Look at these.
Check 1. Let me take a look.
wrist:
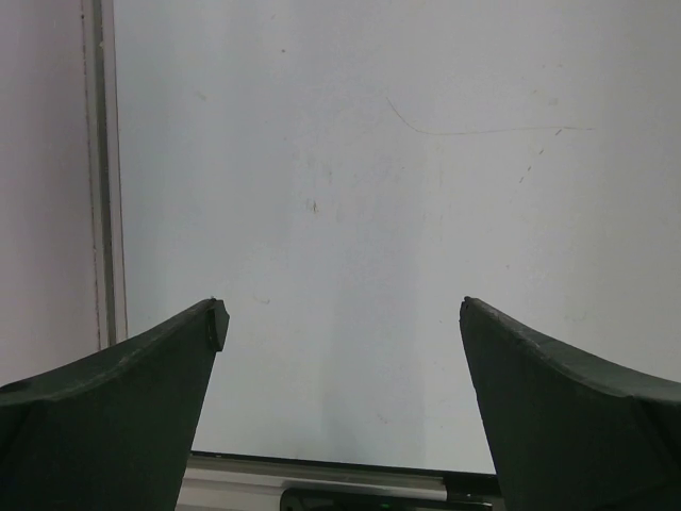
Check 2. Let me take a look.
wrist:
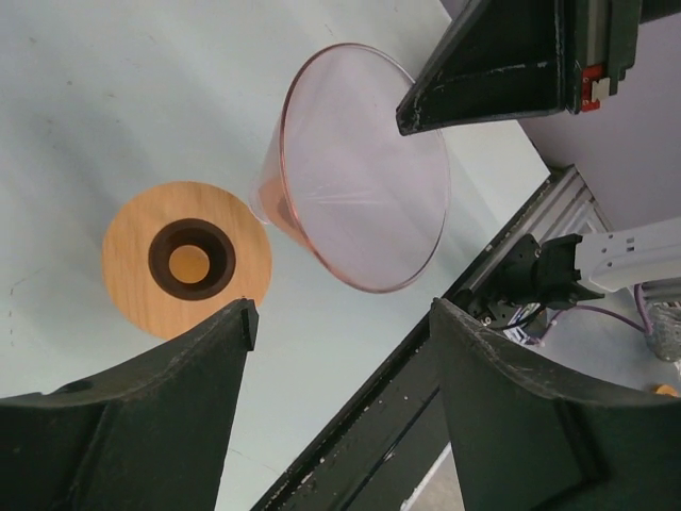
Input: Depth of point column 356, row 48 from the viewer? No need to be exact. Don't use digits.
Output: Nineteen centimetres
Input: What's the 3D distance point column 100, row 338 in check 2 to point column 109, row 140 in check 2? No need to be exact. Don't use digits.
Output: Twenty centimetres
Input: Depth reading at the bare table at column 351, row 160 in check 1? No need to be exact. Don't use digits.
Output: Thirty-four centimetres
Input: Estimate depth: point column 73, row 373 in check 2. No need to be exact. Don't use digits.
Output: Thirty-seven centimetres
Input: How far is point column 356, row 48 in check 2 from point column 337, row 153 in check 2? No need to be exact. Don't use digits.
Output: Five centimetres
